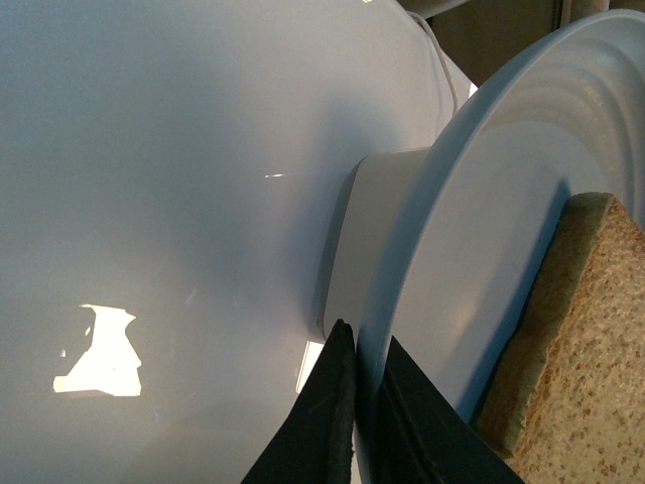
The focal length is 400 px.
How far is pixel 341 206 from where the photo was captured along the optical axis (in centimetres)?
49.7

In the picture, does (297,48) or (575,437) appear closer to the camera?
(575,437)

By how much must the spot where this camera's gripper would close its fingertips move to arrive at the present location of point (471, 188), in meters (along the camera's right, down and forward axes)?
(0.036, -0.039, 0.020)

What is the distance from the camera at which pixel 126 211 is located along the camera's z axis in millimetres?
338

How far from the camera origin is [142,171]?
13.60 inches

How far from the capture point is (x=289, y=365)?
0.460 m

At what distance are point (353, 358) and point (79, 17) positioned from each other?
35.9 centimetres

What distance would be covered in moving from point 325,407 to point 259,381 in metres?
0.389

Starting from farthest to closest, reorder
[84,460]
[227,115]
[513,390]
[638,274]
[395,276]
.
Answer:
[227,115], [84,460], [638,274], [513,390], [395,276]

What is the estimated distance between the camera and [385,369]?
0.080 meters

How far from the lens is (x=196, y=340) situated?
0.385 meters

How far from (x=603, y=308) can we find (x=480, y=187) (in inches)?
2.69

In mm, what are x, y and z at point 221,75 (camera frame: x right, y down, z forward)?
(-98, -167, 387)

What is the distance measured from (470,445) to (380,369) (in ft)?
0.070

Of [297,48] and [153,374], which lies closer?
[153,374]

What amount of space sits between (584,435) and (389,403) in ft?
0.342

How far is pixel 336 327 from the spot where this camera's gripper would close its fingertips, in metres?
0.012

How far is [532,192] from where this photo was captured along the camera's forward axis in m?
0.142

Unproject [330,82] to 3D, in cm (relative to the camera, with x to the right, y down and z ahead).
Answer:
(0.9, -19.5, 47.4)

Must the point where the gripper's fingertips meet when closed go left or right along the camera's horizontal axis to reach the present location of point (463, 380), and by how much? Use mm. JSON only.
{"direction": "right", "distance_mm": 38}

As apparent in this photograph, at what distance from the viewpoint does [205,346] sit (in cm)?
39.1

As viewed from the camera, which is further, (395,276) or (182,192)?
(182,192)

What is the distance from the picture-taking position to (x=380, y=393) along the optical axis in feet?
0.256

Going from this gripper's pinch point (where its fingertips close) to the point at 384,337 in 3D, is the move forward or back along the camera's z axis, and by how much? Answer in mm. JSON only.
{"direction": "back", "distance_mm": 19}

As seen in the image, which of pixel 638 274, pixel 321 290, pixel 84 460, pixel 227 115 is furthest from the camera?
pixel 321 290

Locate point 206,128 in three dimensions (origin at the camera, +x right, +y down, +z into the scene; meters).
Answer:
(-0.110, -0.113, 0.380)

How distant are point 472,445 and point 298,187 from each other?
0.406 meters
